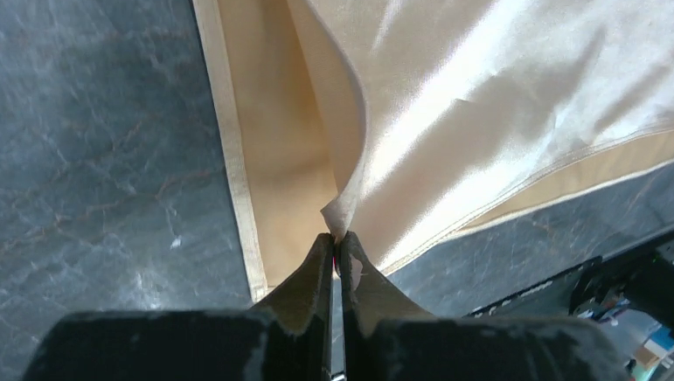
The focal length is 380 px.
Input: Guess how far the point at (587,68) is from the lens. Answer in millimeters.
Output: 227mm.
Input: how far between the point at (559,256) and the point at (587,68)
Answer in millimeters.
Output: 189mm.
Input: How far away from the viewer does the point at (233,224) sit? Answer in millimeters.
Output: 173mm.
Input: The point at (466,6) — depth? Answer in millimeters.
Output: 164mm.
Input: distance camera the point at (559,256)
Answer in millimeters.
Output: 346mm.
